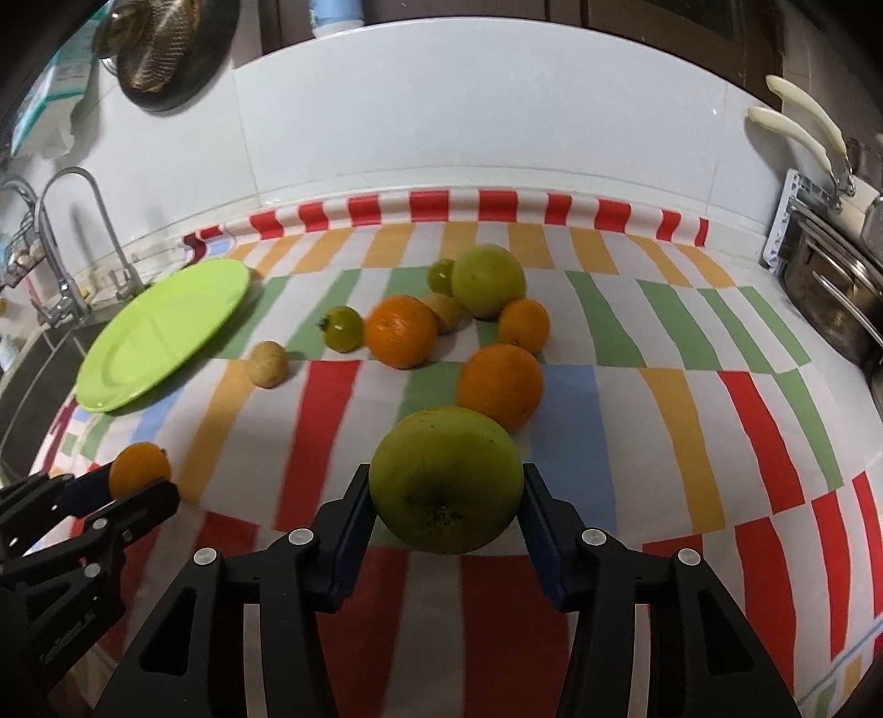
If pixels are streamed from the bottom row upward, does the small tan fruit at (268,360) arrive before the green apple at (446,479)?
no
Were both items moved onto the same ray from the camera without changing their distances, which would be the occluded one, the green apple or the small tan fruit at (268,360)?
the small tan fruit
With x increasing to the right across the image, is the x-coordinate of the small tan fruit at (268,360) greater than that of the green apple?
no
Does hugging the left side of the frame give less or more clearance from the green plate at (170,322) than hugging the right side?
less
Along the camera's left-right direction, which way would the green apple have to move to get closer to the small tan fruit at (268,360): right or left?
left
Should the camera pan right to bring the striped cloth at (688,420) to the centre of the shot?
yes
